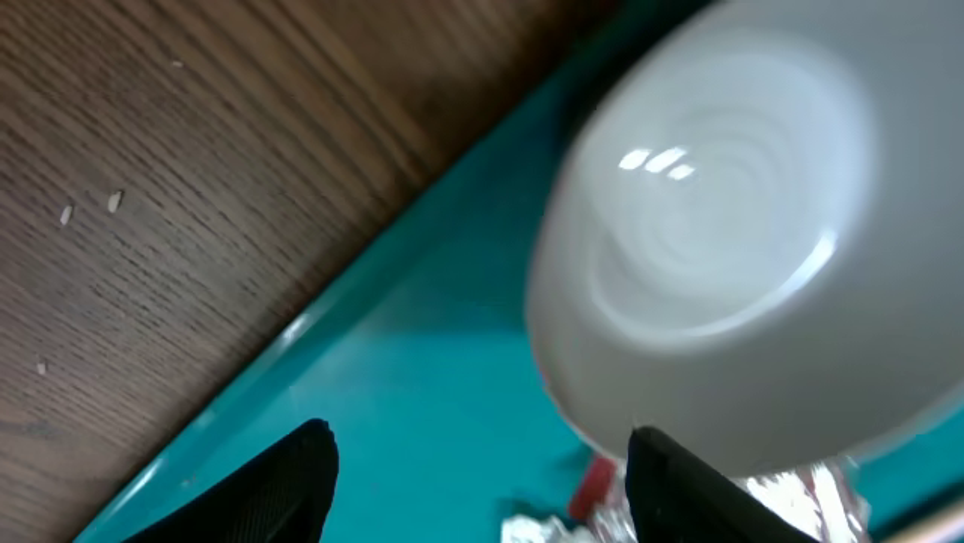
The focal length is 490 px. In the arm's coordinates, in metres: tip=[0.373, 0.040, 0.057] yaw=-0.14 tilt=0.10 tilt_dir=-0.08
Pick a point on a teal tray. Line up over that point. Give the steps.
Teal tray: pixel (399, 361)
Where the gripper would land: (461, 297)
Gap right in the picture ≈ -0.021 m
Gap up in the picture ≈ -0.023 m
Picture right, in the arm's axes = (cos(yaw), sin(yaw)) = (cos(-0.14), sin(-0.14)) = (0.990, -0.140)
Picture up, in the arm's axes = (-sin(yaw), cos(yaw)) = (0.140, 0.990)
Move = gap right * picture right + gap up * picture up = -0.021 * (0.990, -0.140) + (-0.023) * (0.140, 0.990) = (-0.024, -0.020) m
Target = tip + move = (0.373, 0.040) + (-0.024, -0.020) = (0.349, 0.020) m
Distance to move = sqrt((-0.024)^2 + (-0.020)^2) = 0.031 m
Lined up before the move (within 0.02 m)? 0.031 >= 0.02, so no
